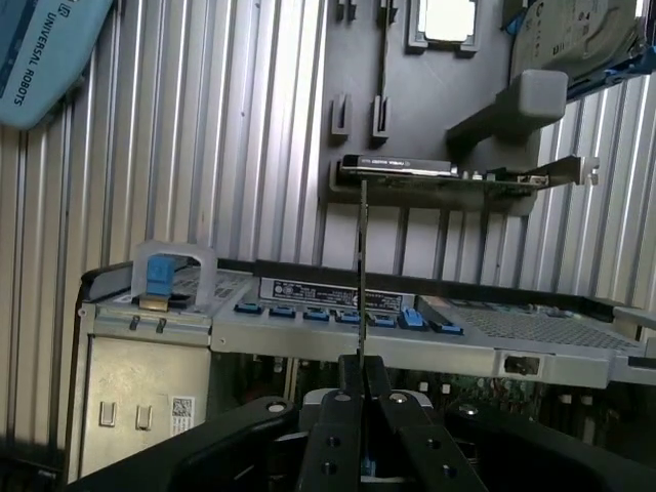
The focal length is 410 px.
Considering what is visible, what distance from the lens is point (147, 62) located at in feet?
1.20

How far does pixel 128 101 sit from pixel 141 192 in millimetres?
83

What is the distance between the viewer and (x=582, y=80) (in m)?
0.27

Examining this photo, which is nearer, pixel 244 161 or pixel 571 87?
pixel 571 87

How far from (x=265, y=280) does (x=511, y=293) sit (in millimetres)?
230

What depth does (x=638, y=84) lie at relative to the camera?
0.39 meters

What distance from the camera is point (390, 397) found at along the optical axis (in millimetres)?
112

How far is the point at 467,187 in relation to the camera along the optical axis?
0.34 metres

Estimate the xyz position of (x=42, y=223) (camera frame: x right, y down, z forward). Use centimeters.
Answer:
(-26.4, -2.5, 37.1)

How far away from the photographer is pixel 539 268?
0.40 m

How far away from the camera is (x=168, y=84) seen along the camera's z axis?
1.206 feet

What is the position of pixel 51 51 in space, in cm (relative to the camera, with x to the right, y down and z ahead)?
(-22.4, -16.2, 32.4)

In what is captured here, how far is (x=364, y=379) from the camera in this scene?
0.427 feet

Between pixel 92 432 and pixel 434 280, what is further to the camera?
pixel 434 280

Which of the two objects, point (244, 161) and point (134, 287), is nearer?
point (134, 287)

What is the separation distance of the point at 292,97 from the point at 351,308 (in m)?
0.20

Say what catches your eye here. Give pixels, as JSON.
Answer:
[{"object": "ram", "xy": [361, 267]}]

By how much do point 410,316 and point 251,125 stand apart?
0.763ft
